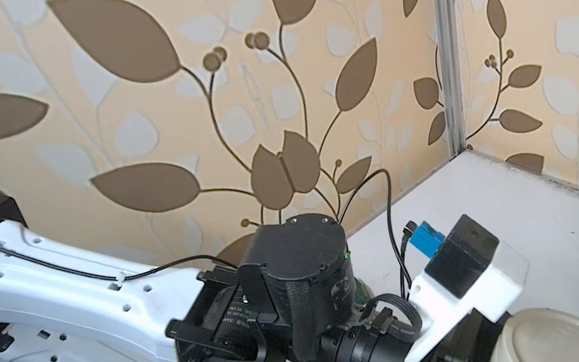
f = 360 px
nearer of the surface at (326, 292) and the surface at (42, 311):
surface at (326, 292)
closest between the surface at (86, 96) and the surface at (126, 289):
surface at (126, 289)
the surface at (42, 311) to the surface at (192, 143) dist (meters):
0.383
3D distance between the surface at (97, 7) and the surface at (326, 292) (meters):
0.522
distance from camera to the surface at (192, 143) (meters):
0.674
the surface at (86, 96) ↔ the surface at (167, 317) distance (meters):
0.414
